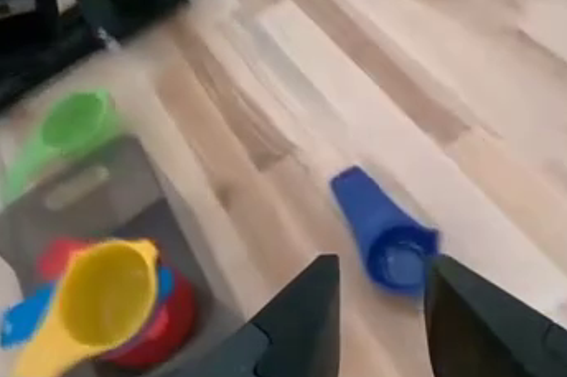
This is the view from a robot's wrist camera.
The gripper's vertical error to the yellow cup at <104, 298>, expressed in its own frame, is 15.3 cm down.
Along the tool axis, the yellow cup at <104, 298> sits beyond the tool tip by 23.5 cm.
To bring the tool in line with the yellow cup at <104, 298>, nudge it left.
